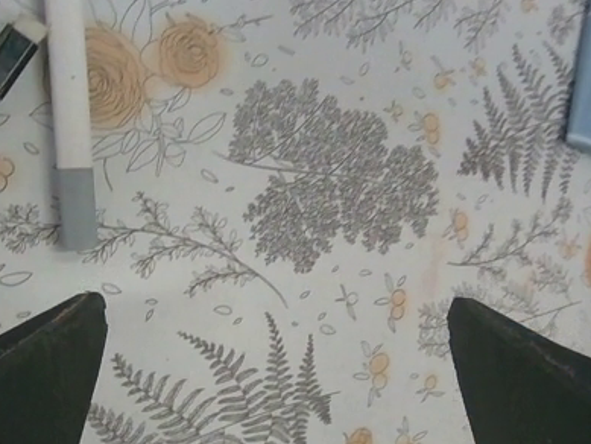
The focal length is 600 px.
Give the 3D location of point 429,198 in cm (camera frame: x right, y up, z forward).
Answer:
(7.3, 1.3, 32.9)

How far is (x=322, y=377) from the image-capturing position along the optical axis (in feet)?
0.970

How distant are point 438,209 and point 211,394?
160 mm

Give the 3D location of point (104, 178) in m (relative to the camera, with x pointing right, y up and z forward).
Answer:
(-0.075, 0.017, 0.232)

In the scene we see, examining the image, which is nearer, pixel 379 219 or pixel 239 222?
pixel 239 222

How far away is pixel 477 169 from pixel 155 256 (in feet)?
0.652

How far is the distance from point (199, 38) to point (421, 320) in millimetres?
189

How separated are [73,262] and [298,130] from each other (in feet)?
0.384

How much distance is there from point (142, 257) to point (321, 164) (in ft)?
0.320

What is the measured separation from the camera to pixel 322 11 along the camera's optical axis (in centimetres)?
28.3

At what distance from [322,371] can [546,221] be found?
19.0 cm

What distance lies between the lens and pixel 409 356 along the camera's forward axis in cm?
32.8

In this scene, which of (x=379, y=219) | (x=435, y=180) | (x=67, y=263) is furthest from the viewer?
(x=435, y=180)

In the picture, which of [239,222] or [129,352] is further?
[239,222]

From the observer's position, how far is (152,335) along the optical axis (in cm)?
24.6

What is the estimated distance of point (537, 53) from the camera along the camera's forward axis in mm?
371

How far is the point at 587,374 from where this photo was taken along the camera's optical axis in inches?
3.68

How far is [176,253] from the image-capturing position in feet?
0.821

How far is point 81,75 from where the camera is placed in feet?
0.698

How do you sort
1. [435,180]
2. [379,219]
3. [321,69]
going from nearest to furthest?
[321,69], [379,219], [435,180]

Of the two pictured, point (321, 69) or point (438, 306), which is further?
point (438, 306)

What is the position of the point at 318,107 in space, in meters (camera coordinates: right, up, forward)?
(0.011, 0.054, 0.285)

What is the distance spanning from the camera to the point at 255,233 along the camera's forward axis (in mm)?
270
